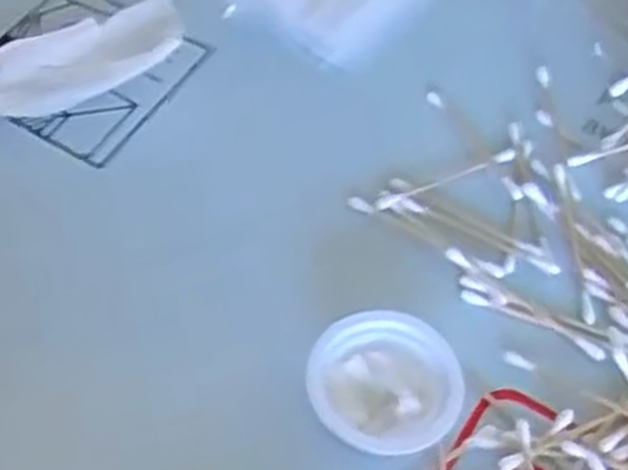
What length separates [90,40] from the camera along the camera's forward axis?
16.52 inches

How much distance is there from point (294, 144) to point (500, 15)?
0.423 feet

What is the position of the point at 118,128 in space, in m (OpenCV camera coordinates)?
(-0.092, -0.050, 0.429)

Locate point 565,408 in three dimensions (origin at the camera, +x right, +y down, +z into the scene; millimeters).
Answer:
(94, 65, 358)

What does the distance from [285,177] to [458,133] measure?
8.4 cm

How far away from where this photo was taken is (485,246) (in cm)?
40.1

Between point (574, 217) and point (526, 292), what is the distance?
45mm

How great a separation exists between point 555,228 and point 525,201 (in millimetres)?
17

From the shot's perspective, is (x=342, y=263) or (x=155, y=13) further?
(x=155, y=13)

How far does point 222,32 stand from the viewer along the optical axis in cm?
46.4

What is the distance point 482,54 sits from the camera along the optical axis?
459mm

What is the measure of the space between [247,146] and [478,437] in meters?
0.164

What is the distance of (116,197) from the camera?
1.338 feet

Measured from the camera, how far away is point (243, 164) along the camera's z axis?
418 mm

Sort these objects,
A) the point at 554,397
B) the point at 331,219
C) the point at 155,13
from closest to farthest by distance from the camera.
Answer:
1. the point at 554,397
2. the point at 331,219
3. the point at 155,13

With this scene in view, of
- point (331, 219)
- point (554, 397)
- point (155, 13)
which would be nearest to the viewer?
point (554, 397)

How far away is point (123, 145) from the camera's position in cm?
42.5

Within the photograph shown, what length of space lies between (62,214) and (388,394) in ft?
0.532

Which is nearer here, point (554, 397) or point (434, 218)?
point (554, 397)

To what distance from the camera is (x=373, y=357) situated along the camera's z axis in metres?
0.350

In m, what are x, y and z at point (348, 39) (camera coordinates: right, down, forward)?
(0.017, -0.096, 0.461)

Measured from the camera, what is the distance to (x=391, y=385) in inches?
13.46
